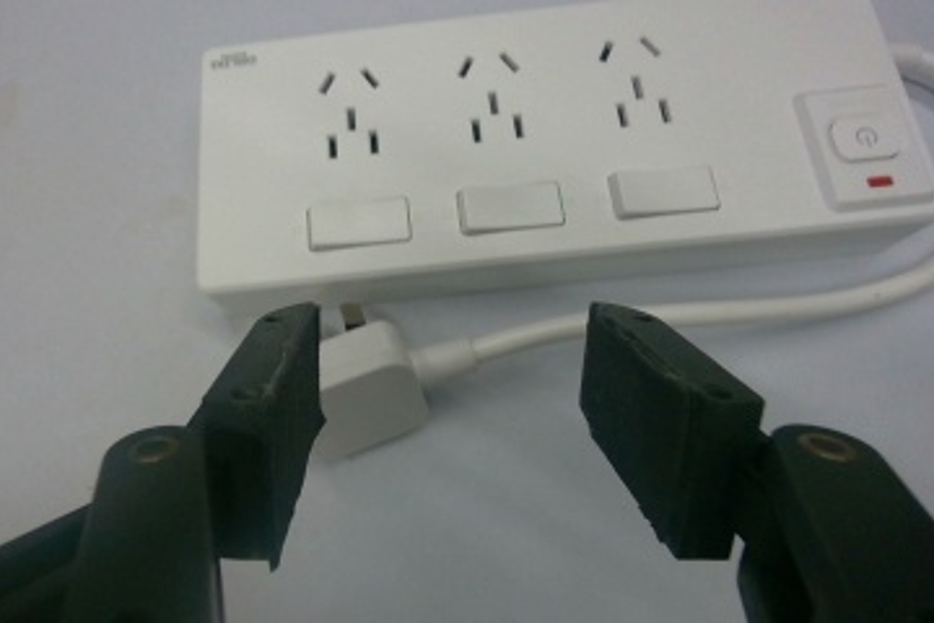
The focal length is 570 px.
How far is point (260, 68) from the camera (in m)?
0.183
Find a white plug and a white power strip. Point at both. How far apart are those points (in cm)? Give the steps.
White plug: at (372, 382), depth ≈ 14.4 cm
White power strip: at (553, 144), depth ≈ 16.7 cm
Gap across the image ≈ 8.6 cm
Depth gap = 16.7 - 14.4 = 2.3 cm
Straight-line distance = sqrt(gap across the image^2 + depth gap^2) = sqrt(8.6^2 + 2.3^2) = 8.9 cm
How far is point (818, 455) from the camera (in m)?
0.066
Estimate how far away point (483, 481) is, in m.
0.166
